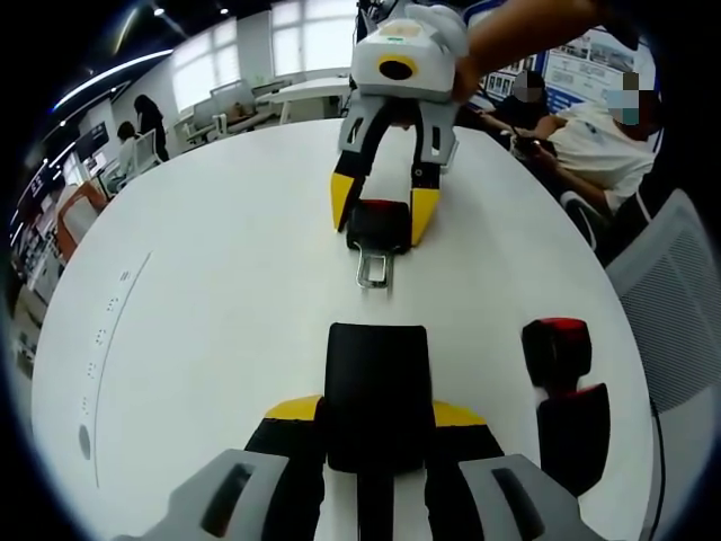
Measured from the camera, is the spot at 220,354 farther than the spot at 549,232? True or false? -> False
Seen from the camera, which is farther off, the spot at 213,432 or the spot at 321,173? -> spot at 321,173
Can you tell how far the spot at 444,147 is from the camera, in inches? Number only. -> 6.2
